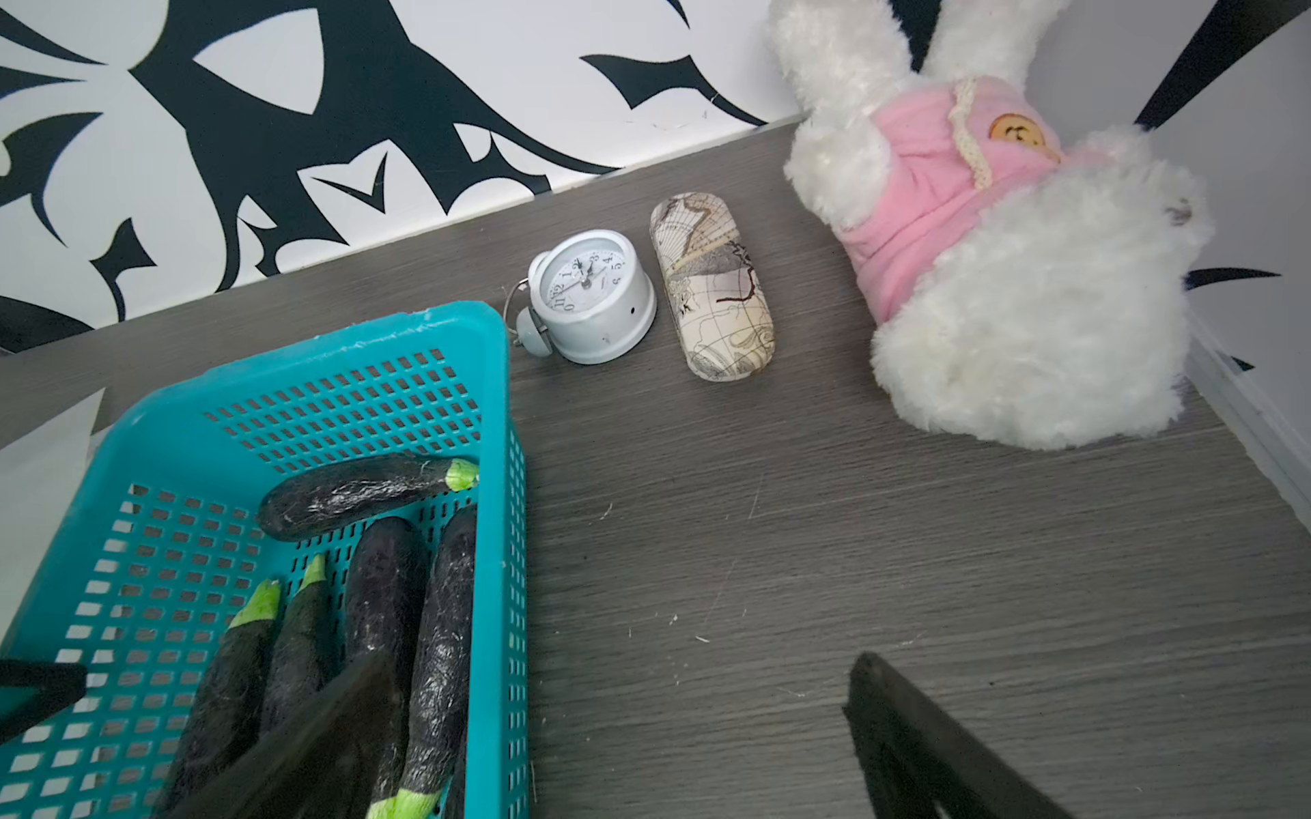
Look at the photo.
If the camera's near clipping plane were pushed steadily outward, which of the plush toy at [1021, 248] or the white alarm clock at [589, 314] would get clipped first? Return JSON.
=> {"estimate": "the plush toy"}
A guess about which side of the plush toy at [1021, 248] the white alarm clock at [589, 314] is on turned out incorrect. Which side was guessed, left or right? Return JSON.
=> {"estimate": "right"}
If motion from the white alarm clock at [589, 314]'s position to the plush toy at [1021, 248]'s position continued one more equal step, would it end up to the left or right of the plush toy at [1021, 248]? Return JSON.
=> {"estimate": "right"}
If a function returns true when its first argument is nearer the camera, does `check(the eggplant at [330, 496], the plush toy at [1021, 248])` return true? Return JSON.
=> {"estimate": "no"}
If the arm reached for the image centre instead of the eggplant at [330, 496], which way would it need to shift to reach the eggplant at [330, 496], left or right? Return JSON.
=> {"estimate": "left"}
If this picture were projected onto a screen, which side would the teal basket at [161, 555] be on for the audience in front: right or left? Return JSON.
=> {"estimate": "left"}
